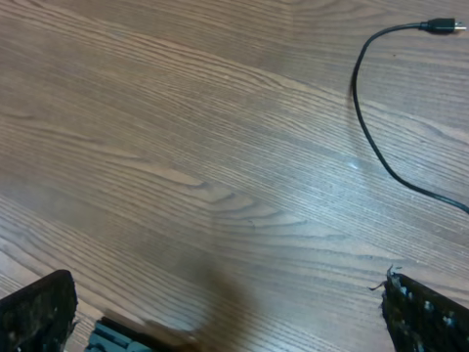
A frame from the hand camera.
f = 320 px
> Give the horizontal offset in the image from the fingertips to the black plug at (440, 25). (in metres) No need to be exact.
0.25 to the right
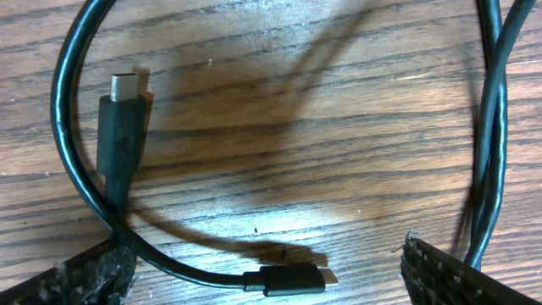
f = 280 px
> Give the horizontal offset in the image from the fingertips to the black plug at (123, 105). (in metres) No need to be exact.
0.04 to the left
